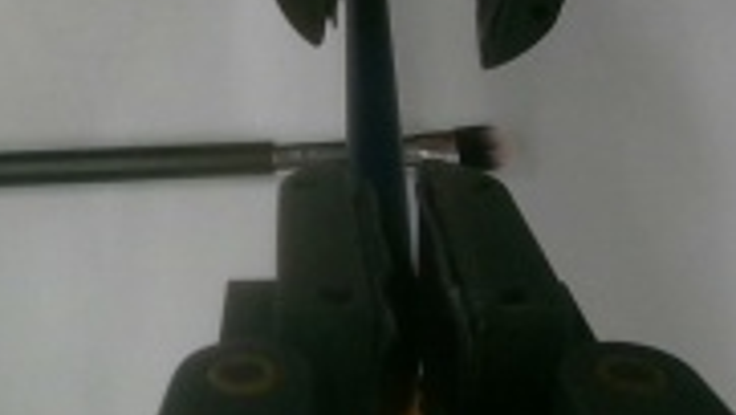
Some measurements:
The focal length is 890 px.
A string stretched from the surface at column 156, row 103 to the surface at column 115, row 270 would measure 3.8cm.
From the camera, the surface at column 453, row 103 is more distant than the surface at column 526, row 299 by 12.0cm.
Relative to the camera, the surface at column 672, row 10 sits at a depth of 21.1cm.
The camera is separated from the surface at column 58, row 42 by 19.1cm.
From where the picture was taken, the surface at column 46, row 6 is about 19.1cm away.
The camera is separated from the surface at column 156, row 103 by 19.3cm.
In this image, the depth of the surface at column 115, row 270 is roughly 18.7cm.
